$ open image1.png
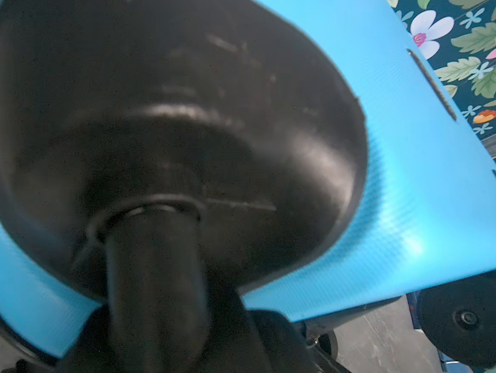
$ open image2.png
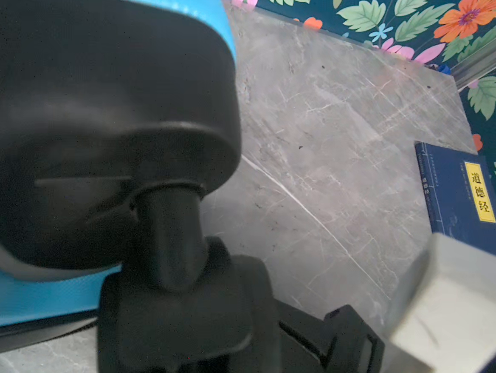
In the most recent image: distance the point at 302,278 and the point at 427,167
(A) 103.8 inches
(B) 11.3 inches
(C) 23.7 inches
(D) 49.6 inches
(B) 11.3 inches
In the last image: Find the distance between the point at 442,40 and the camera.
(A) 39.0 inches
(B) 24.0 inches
(B) 24.0 inches
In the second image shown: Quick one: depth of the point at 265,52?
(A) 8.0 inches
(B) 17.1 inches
(B) 17.1 inches
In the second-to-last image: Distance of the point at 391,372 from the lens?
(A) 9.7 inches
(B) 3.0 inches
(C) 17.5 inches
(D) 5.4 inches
(C) 17.5 inches
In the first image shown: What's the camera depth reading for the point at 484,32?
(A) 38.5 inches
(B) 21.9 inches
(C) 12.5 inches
(B) 21.9 inches
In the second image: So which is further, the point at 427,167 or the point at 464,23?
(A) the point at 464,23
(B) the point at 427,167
(A) the point at 464,23
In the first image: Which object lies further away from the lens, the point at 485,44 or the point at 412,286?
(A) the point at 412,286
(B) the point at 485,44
(B) the point at 485,44
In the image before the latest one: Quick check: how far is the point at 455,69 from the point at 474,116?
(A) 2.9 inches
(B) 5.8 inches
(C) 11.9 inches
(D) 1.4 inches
(B) 5.8 inches
